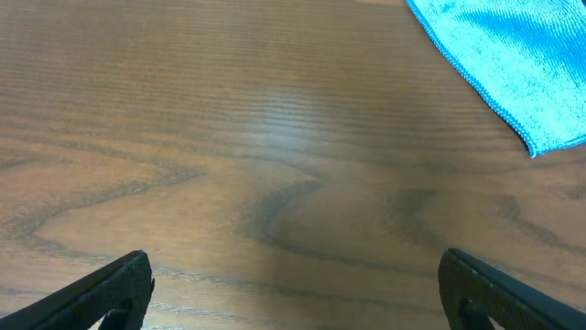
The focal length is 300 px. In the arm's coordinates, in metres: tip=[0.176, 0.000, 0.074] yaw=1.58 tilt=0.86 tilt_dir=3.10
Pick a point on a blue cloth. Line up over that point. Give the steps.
Blue cloth: at (511, 41)
Where the gripper would land: (283, 285)
Error right in the image ≈ 0.193 m
Error up in the image ≈ 0.193 m
Image right, in the arm's axes = (cos(yaw), sin(yaw)) = (cos(1.58), sin(1.58)) = (-0.009, 1.000)
Image up, in the arm's axes = (-sin(yaw), cos(yaw)) = (-1.000, -0.009)
Move = error right × image right + error up × image up = 0.193 × (-0.009, 1.000) + 0.193 × (-1.000, -0.009) = (-0.195, 0.191) m
New position = tip + move = (0.176, 0.000) + (-0.195, 0.191) = (-0.019, 0.191) m
Distance to move = √((-0.195)² + 0.191²) = 0.273 m
Lined up before the move (within 0.02 m)? 0.273 ≥ 0.02, so no
